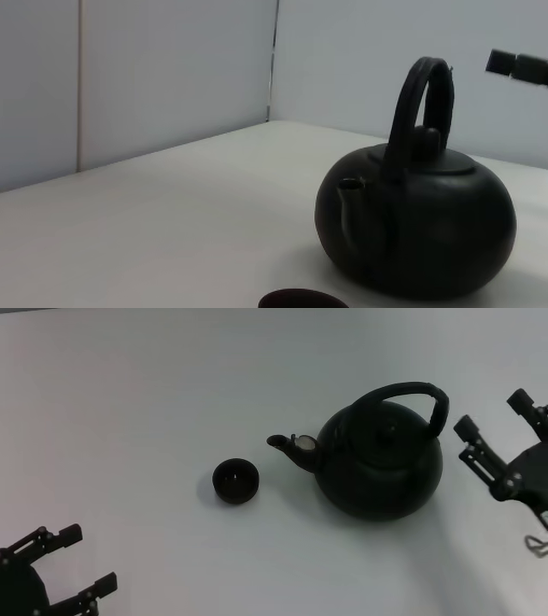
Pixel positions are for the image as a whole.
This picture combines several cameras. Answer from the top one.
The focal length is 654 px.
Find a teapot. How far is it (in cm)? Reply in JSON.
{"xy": [417, 221], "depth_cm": 40.6}
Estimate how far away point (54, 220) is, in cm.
53.5
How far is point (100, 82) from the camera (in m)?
0.673
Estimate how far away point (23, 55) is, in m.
0.581
